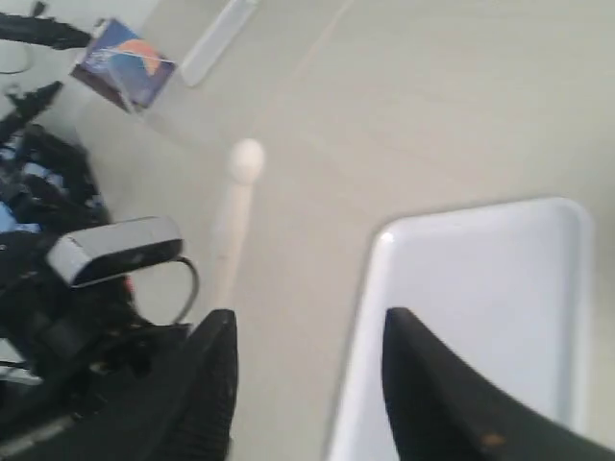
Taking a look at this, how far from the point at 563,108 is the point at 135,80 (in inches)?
45.11

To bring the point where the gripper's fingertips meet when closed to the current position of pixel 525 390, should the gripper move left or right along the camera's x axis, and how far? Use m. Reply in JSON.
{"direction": "right", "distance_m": 0.155}

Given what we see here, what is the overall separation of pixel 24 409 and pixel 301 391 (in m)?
0.270

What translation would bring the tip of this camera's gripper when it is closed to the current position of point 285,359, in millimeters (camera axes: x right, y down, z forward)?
(-24, 125, 393)

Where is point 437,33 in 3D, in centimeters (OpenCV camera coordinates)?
(16.4, -22.4, 59.4)

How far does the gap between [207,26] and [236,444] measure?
106.0cm

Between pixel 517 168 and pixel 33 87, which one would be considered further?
pixel 33 87

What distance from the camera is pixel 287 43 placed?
0.871 metres

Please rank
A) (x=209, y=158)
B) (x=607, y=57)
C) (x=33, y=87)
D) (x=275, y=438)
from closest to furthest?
(x=607, y=57), (x=275, y=438), (x=209, y=158), (x=33, y=87)

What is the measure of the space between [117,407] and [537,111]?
45.8 cm

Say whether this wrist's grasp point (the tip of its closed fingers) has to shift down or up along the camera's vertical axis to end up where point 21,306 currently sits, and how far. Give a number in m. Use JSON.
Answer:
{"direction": "down", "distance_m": 0.028}

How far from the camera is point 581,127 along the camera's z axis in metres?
0.406

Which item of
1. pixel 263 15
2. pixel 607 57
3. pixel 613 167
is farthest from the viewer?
pixel 263 15

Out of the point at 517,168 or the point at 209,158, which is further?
the point at 209,158

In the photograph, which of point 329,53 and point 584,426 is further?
point 329,53

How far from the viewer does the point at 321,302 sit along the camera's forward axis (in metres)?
0.516

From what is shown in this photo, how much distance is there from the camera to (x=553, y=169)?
406 mm

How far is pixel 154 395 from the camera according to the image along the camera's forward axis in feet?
0.257

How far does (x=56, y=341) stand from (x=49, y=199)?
870 mm

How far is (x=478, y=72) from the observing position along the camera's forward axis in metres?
0.517

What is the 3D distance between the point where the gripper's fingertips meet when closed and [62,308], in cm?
24.1

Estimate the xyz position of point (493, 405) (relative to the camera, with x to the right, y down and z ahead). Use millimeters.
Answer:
(29, 30, 75)

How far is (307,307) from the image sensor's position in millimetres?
527

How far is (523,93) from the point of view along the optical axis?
463 mm

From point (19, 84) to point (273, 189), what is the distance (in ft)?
4.413

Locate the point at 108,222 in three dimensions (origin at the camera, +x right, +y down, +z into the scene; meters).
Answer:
(-0.463, 0.023, 1.114)

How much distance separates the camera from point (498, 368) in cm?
36.0
